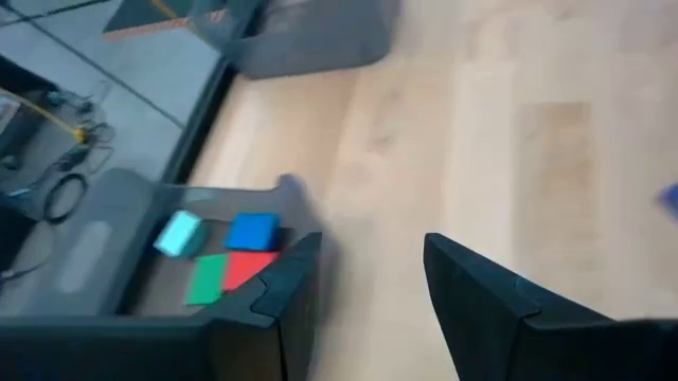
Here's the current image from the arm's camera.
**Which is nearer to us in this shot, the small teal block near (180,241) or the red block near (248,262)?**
the red block

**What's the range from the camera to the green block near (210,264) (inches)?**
approximately 10.3 in

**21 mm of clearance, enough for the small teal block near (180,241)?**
no

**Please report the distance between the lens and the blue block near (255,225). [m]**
approximately 0.259 m

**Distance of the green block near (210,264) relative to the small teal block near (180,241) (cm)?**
approximately 4.5 cm

